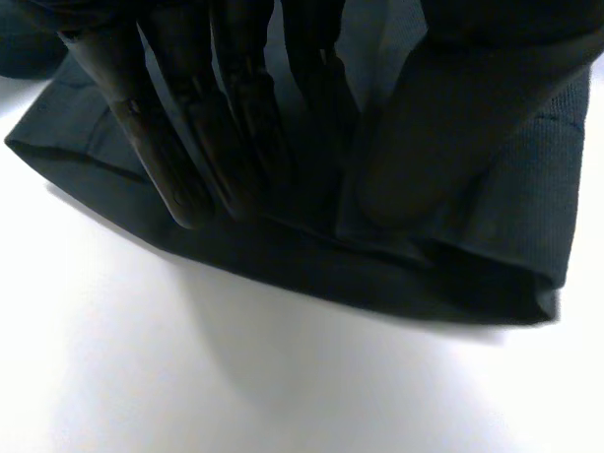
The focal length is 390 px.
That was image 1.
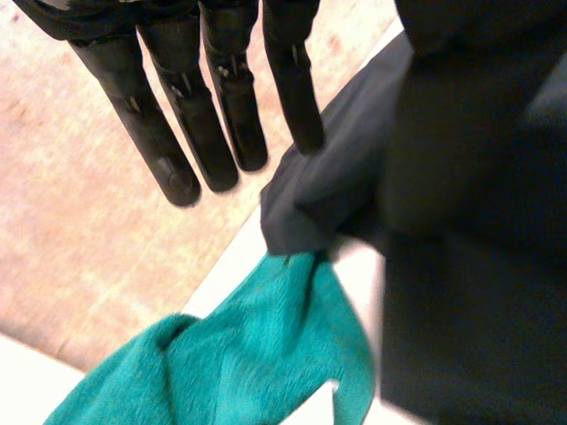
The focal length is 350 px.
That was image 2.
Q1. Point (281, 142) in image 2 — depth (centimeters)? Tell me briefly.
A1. The camera is 68.3 cm from point (281, 142) in image 2.

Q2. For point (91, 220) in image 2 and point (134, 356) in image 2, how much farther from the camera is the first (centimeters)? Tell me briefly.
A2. 36.7 cm, approximately.

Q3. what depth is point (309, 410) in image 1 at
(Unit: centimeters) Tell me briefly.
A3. Around 16.3 cm.

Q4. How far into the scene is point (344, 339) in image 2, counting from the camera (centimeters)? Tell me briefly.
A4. 22.2 cm from the camera.

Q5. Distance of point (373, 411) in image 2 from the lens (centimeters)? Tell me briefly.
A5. Its depth is about 18.0 cm.

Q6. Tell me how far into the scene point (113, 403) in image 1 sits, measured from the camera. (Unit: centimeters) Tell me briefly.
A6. It's about 17.2 cm away.

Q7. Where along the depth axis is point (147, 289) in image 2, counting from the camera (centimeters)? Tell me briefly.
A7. Depth: 64.0 cm.

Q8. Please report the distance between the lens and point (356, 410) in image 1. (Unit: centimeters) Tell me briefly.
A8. Maybe 16.2 cm.

